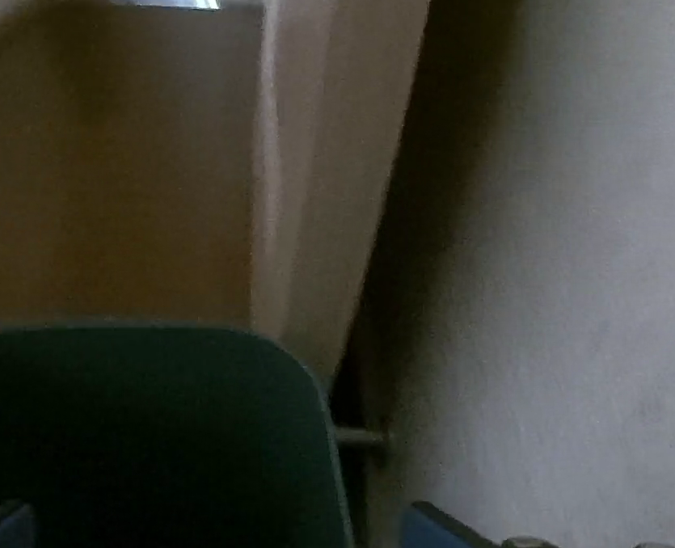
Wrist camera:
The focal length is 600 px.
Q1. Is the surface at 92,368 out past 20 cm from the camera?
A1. yes

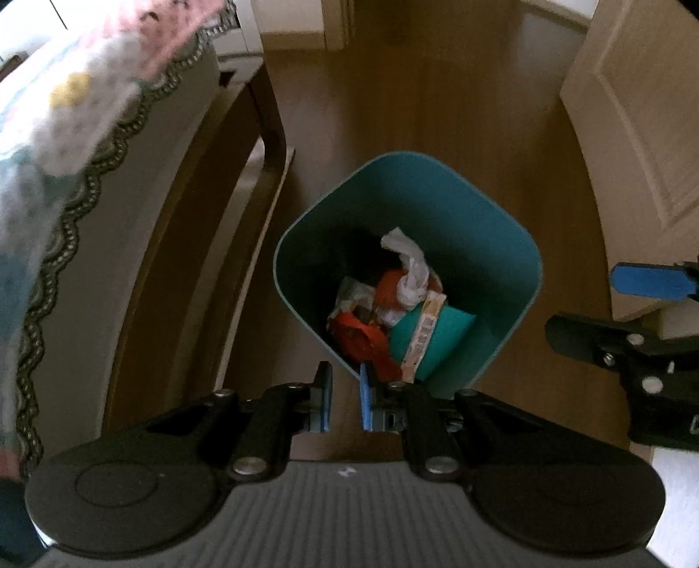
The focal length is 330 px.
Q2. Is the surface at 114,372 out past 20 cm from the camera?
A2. yes

